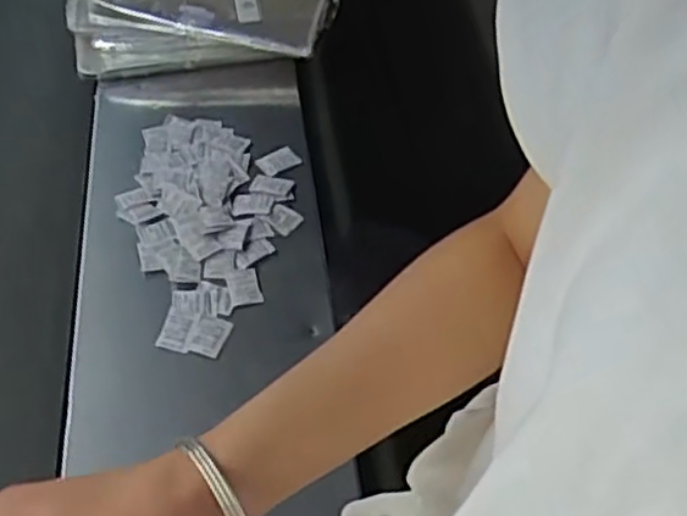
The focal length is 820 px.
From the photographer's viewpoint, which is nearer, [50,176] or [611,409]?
[611,409]

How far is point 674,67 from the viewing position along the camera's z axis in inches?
9.39

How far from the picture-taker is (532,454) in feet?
0.905

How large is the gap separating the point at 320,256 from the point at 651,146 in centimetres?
56.8

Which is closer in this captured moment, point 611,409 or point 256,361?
point 611,409

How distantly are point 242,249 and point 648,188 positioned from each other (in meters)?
0.581

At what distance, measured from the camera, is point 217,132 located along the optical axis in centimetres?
89.5

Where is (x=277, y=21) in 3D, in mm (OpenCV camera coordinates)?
(-76, -273, 944)

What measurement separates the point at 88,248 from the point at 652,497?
649 mm

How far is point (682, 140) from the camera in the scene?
0.769 ft

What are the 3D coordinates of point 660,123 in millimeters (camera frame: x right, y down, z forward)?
(91, -39, 242)

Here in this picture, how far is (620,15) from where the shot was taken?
10.26 inches

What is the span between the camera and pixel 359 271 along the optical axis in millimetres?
1458

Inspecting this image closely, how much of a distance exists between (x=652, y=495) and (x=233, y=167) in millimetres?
674

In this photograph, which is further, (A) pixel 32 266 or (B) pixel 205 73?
(A) pixel 32 266

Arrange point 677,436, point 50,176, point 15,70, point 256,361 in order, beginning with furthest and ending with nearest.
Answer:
point 50,176, point 15,70, point 256,361, point 677,436

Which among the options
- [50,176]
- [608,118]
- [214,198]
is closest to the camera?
[608,118]

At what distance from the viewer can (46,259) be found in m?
1.127

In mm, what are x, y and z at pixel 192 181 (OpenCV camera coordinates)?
(-158, -80, 845)

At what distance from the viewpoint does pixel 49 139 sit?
3.351 feet

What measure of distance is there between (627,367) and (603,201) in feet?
0.178

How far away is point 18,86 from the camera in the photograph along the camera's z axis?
3.148ft

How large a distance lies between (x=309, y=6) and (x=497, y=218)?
2.017 feet
